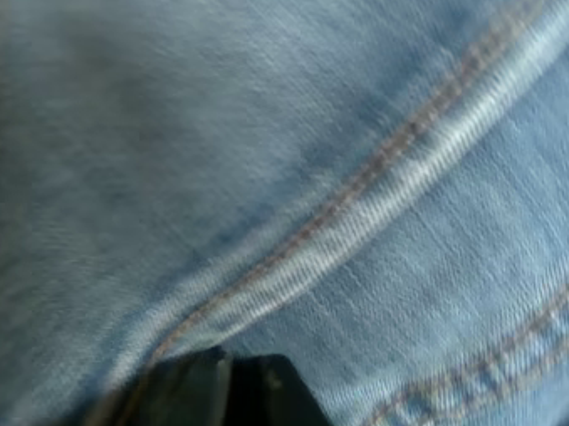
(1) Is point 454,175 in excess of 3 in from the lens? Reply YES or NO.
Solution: YES
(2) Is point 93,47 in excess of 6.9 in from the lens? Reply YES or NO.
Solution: NO
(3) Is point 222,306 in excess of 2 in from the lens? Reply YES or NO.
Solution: YES
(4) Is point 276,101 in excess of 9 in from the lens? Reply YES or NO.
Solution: NO
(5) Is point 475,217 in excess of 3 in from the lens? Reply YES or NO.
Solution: YES
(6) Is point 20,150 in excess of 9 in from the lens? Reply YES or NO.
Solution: NO
